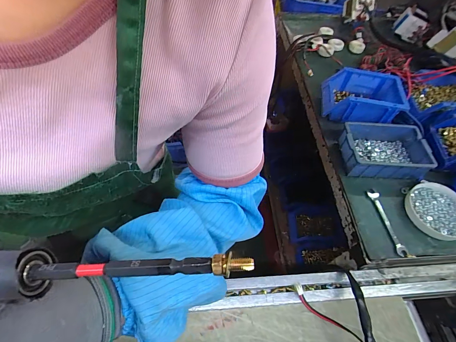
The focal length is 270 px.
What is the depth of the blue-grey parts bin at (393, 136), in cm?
53.2
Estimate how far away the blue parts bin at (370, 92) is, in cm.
58.2
